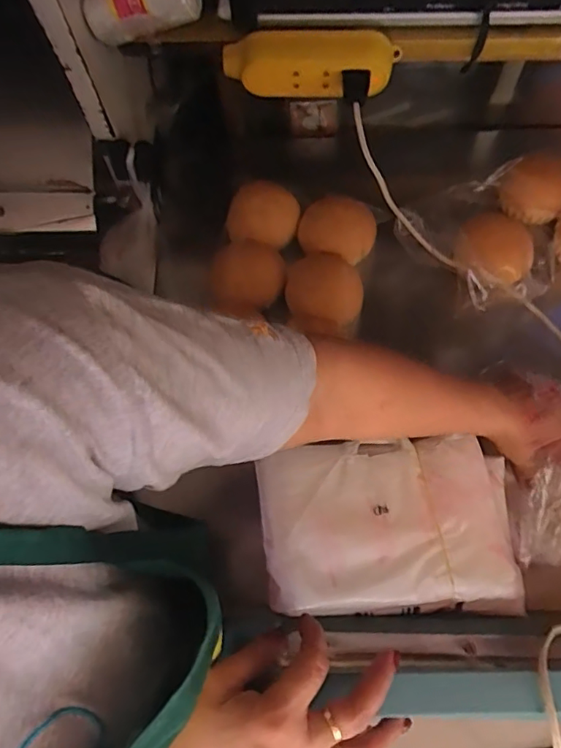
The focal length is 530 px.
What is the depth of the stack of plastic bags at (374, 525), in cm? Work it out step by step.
Endpoints: (261, 525), (510, 527)
Physical size ≈ 22.1 cm
Apparent size = √((510 - 261)² + (527 - 525)²) = 249 px
Depth = focal length × physical size / apparent size = 530 × 22.1 / 249 = 47.0 cm
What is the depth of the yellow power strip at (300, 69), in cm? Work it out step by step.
Endpoints: (222, 61), (398, 59)
Physical size ≈ 18.1 cm
Apparent size = √((398 - 222)² + (61 - 59)²) = 176 px
Depth = focal length × physical size / apparent size = 530 × 18.1 / 176 = 54.5 cm
